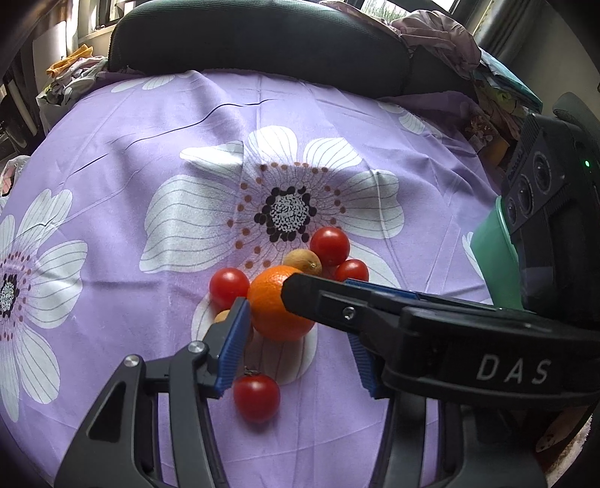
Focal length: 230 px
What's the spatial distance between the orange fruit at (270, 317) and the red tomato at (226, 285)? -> 35 mm
